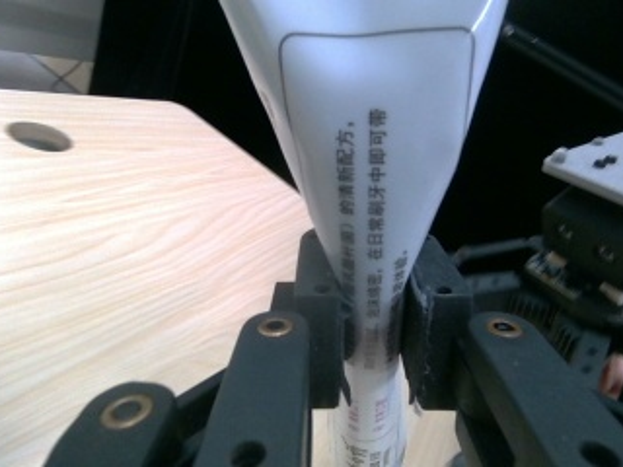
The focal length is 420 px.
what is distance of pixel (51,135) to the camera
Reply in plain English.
Relative to the camera, pixel (51,135) sits at a depth of 399 mm.
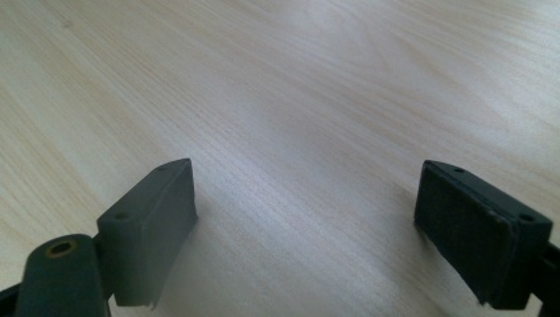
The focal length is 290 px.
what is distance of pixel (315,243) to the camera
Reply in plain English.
Relative to the camera, pixel (315,243) sits at a depth of 99 mm.
